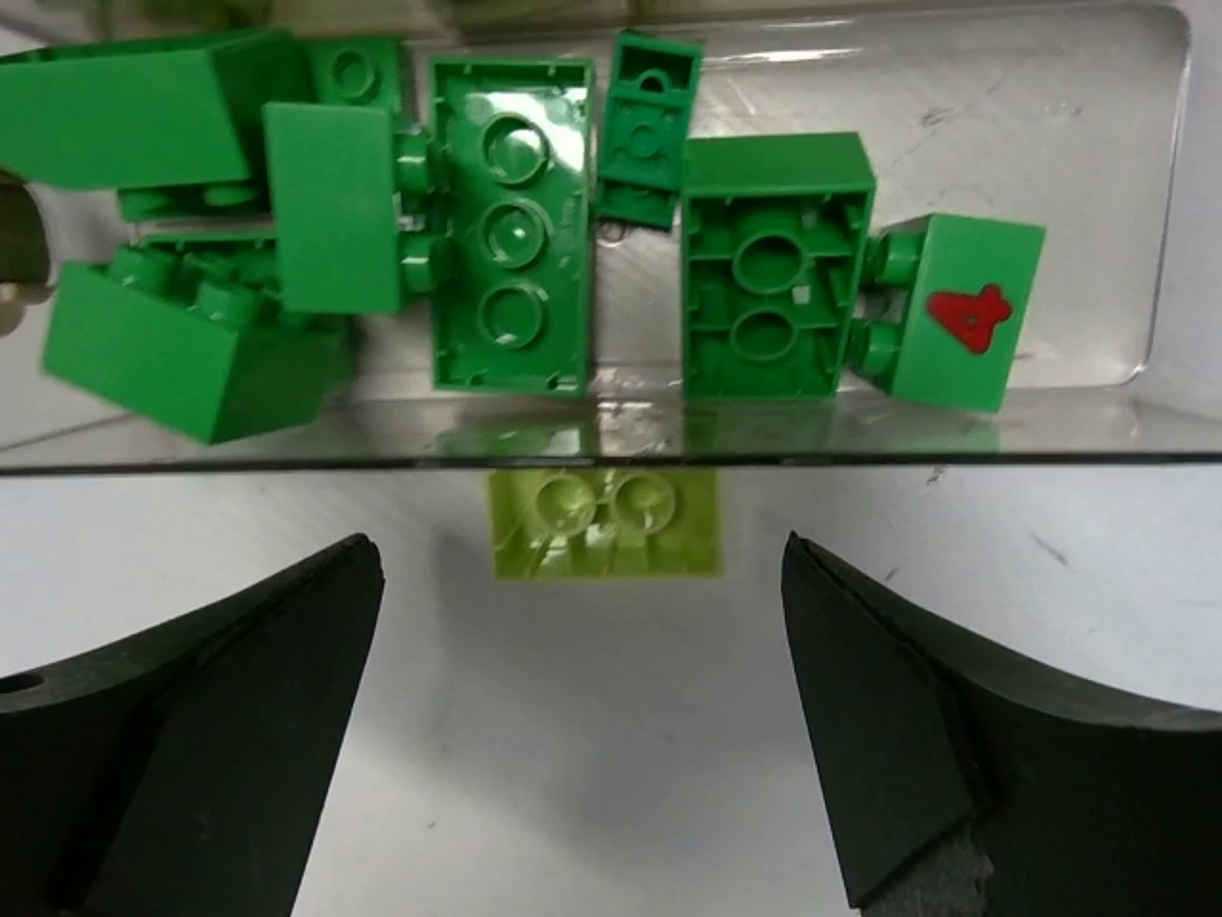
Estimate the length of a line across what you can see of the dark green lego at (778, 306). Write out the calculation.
Physical size ≈ 5.0 cm
Edges: (778, 136), (778, 398)
Size in pixels = 398 - 136 = 262 px
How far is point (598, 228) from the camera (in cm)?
15.8
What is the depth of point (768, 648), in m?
0.178
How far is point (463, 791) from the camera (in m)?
0.194
